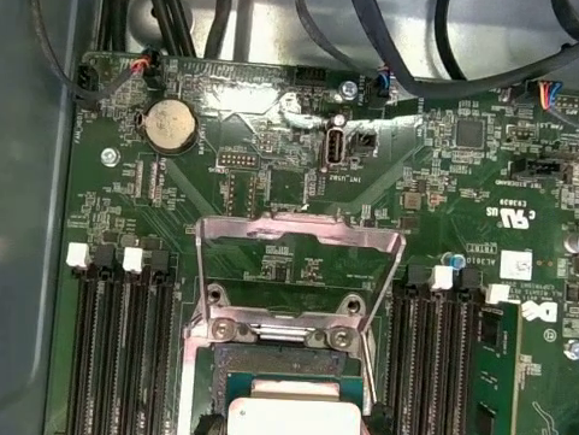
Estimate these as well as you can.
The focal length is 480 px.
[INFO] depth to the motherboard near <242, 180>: 19.4 cm
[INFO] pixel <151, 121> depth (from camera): 18.8 cm
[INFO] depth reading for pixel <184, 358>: 18.4 cm
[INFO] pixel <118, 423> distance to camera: 18.0 cm
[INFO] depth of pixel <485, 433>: 17.5 cm
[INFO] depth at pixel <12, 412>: 15.9 cm
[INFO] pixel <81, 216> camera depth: 18.7 cm
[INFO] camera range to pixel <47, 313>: 17.8 cm
